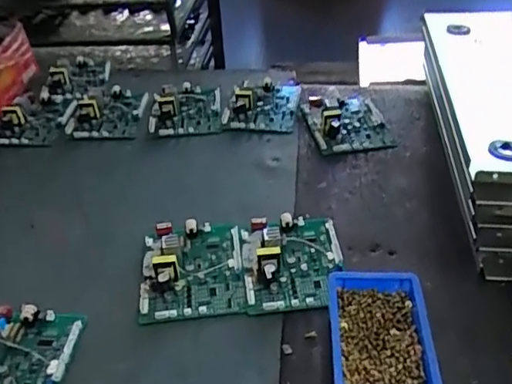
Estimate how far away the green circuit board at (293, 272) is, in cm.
66.3
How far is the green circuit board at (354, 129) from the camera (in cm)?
91.7
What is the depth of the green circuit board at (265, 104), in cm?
96.7
